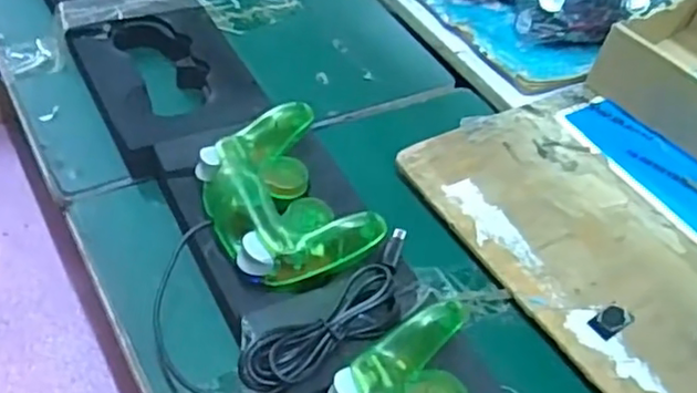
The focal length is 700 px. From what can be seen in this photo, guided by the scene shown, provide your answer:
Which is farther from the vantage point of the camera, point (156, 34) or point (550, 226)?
point (156, 34)

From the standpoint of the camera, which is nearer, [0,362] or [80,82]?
[0,362]

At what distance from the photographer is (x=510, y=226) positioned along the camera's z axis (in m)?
0.566

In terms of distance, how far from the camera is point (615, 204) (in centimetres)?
60.5

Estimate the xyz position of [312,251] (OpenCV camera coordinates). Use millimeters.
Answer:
(-25, 38, 480)

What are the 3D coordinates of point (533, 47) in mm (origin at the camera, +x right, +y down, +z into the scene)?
(194, -157, 746)

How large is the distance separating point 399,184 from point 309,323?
18.3cm

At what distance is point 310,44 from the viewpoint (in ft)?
2.360

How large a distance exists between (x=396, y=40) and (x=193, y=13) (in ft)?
0.719

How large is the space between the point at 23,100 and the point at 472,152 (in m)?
0.395

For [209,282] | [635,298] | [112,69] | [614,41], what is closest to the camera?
[209,282]

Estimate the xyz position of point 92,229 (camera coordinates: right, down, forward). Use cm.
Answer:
(-19.6, 2.5, 52.8)

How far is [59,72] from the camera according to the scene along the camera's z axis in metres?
0.627

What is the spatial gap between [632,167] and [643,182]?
0.058 ft

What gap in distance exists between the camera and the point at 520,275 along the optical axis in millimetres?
535

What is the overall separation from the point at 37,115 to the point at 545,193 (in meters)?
0.440

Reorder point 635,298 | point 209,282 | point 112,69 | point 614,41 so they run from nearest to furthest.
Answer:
point 209,282
point 635,298
point 112,69
point 614,41

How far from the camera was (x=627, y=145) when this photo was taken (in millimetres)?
661

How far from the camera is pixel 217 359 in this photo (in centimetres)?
45.9

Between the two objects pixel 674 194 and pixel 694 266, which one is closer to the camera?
pixel 694 266

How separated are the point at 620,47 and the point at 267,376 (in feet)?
1.560

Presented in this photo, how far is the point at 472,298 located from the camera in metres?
0.531

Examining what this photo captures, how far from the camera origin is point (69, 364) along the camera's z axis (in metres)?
0.544
